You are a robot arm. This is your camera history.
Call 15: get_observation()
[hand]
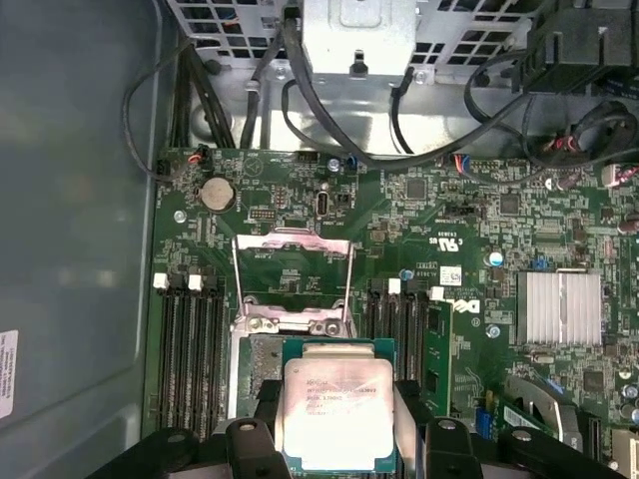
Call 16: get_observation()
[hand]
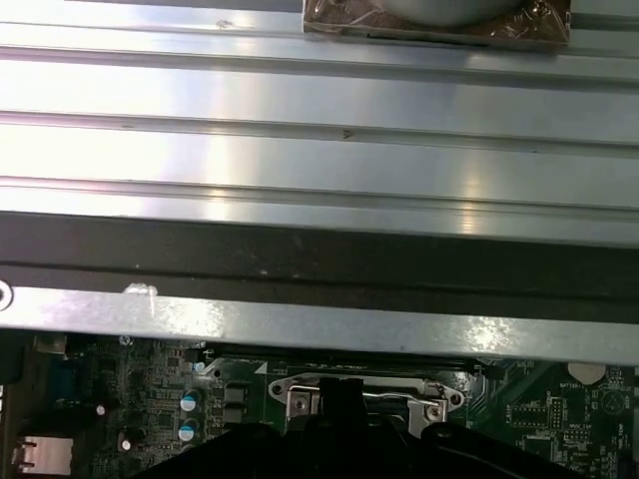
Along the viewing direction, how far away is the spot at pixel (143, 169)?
238 millimeters or so.

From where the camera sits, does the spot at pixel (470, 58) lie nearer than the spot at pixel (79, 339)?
no

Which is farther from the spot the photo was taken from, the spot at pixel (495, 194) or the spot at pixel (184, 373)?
The spot at pixel (495, 194) is the farther one.

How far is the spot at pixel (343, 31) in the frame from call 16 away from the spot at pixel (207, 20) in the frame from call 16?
Straight line: 84 millimeters.

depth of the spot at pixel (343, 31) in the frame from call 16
239 millimeters.

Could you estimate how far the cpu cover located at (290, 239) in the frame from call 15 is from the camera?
Around 244 millimeters.

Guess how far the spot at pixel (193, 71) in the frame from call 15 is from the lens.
Roughly 257 millimeters.

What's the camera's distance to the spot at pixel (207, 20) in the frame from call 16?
Approximately 242 millimeters.

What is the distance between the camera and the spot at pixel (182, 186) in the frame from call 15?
Looks like 249 millimeters.

